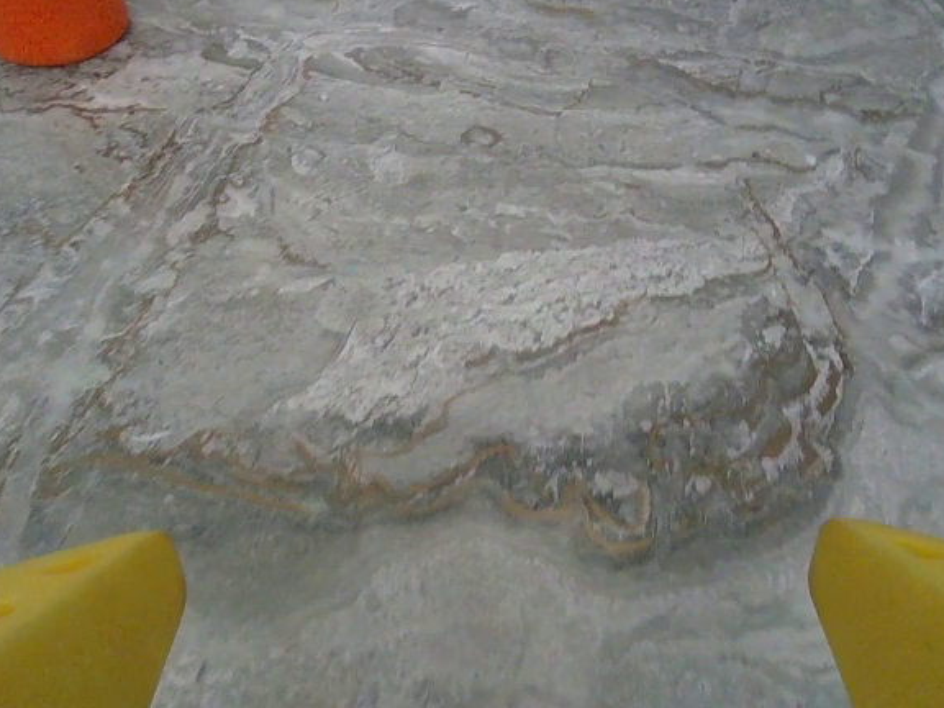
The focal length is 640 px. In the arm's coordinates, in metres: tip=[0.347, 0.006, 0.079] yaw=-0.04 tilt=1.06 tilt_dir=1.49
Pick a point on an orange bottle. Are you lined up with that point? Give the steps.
Orange bottle: at (46, 4)
Where the gripper would land if lowered straight down: (479, 633)
Offset right in the picture ≈ -0.150 m
Offset up in the picture ≈ 0.190 m
Picture right, in the arm's axes = (cos(yaw), sin(yaw)) = (cos(-0.04), sin(-0.04)) = (0.999, -0.040)
Picture up, in the arm's axes = (-sin(yaw), cos(yaw)) = (0.040, 0.999)
Move = offset right · picture right + offset up · picture up = -0.150 · (0.999, -0.040) + 0.190 · (0.040, 0.999) = (-0.142, 0.196) m
New position = tip + move = (0.347, 0.006) + (-0.142, 0.196) = (0.205, 0.202) m
Distance to move = √((-0.142)² + 0.196²) = 0.242 m
Lined up (within 0.02 m)? 0.242 ≥ 0.02, so no
